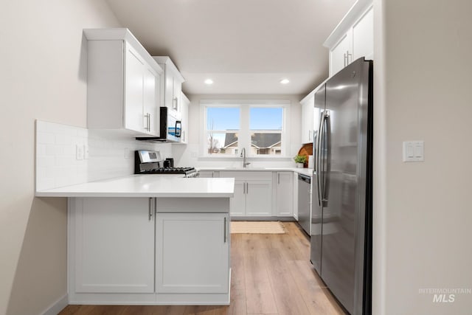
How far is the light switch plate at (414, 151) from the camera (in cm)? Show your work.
Edge pixels: (402, 151), (424, 151)
Real span ≈ 12.4 cm
Span in the image = 424 - 402 = 22 px
Focal length ≈ 250 px
Distance from the camera = focal length · real span / span in the image = 250 · 12.4 / 22 = 140.9 cm
